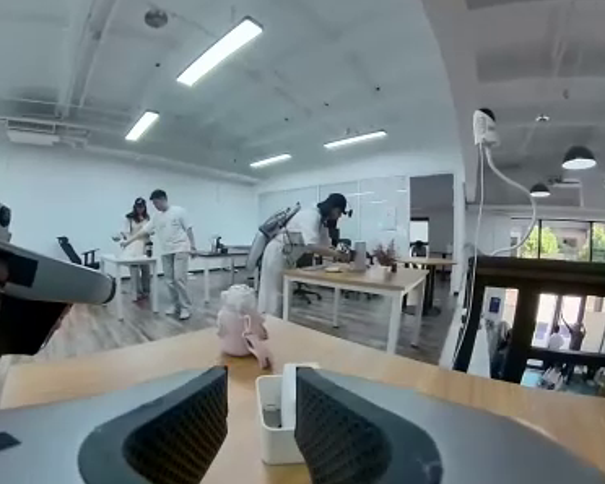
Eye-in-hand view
Query: checking depth order, the spot at (142, 109) or the spot at (287, 200) nearer the camera?
Result: spot at (142, 109)
Query: Need depth of the spot at (373, 73) from the camera. Answer in feet. Just the number.
Result: 11.7
Query: depth of the spot at (111, 197)
Answer in feet. Just the number.
Result: 13.8
Query: Compute the depth of the spot at (269, 145) in camera coordinates. Answer in feet. Just the number.
Result: 19.8
